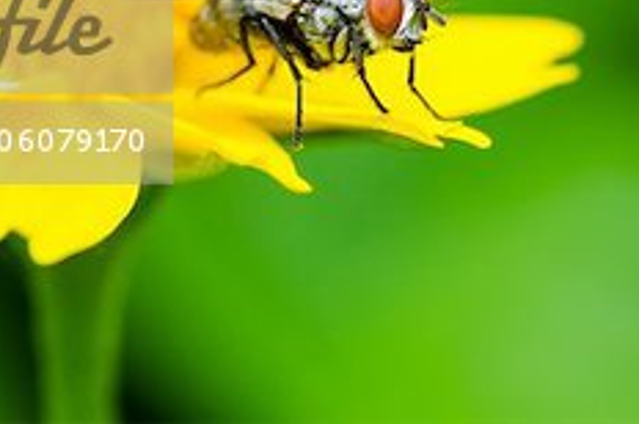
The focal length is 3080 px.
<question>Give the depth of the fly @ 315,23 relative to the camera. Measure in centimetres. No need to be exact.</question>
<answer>It's about 8 centimetres away.</answer>
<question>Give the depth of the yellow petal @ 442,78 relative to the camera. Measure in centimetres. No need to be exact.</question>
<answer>It's about 9 centimetres away.</answer>
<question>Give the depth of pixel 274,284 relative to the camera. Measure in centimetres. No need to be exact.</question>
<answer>It's about 11 centimetres away.</answer>
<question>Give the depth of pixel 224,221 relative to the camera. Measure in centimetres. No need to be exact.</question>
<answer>It's about 11 centimetres away.</answer>
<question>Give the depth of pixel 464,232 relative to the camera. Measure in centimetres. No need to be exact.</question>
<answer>It's about 11 centimetres away.</answer>
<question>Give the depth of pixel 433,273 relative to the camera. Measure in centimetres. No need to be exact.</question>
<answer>It's about 11 centimetres away.</answer>
